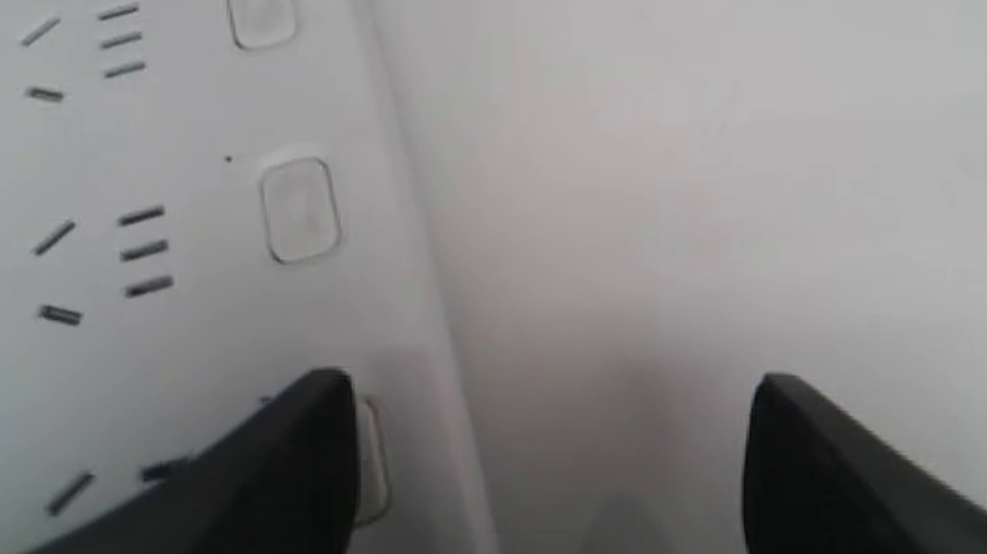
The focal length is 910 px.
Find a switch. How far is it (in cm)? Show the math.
Location: (302, 218)
Opposite edges: (265, 218), (335, 204)
Size in the image = √((335 - 265)² + (218 - 204)²) = 71 px
Real size ≈ 1.1 cm
Depth = focal length · real size / size in the image = 910 · 1.1 / 71 = 14.1 cm
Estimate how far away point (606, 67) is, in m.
0.18
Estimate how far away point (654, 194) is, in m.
0.17
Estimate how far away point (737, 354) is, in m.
0.16
